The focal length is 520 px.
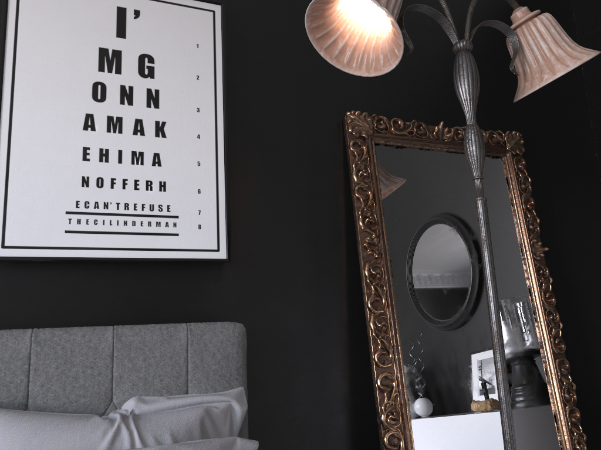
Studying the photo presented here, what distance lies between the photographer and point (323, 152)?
2230 millimetres

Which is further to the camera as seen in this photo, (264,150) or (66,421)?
(264,150)

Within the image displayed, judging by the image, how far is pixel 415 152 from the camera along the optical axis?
2.37 metres

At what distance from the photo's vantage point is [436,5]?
2.65 metres

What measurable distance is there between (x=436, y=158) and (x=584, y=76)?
1264 mm

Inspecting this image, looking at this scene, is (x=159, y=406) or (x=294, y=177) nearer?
(x=159, y=406)

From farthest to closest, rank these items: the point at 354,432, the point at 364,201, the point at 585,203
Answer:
the point at 585,203, the point at 364,201, the point at 354,432

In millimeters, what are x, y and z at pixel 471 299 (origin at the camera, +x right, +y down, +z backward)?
(739, 276, -2249)

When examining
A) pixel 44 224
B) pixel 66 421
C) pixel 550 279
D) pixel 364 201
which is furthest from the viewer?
pixel 550 279

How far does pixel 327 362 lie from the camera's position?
2048 millimetres

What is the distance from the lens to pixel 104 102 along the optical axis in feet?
6.14

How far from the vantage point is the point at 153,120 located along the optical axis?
75.9 inches

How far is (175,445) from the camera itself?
4.20 feet

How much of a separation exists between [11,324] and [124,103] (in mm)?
853

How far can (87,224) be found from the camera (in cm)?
177

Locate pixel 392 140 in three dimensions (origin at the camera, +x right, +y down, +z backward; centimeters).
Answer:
(41, -42, -231)

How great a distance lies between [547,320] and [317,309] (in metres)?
1.08

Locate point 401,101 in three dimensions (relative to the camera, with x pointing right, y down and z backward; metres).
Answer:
(0.47, -0.63, -2.44)

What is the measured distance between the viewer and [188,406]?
1.62 metres

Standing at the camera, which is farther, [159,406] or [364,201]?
[364,201]

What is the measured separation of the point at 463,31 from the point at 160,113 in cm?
167

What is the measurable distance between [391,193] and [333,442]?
3.42ft

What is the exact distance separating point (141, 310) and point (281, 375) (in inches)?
22.6
